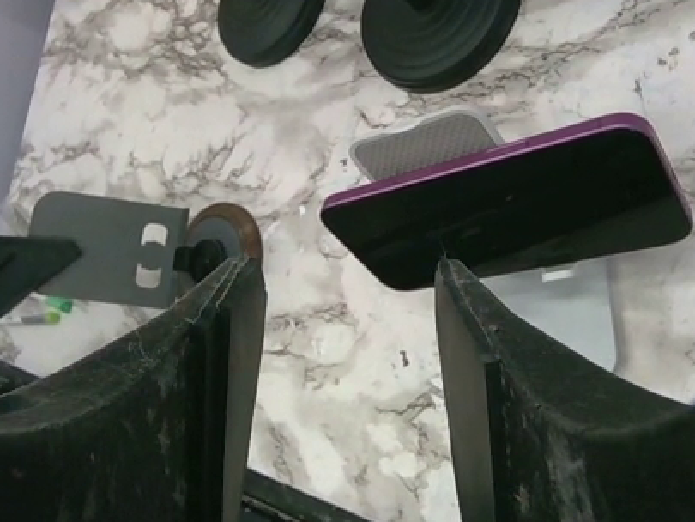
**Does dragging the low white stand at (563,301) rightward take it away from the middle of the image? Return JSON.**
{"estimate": "yes"}

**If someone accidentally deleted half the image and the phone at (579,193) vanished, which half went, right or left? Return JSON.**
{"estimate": "right"}

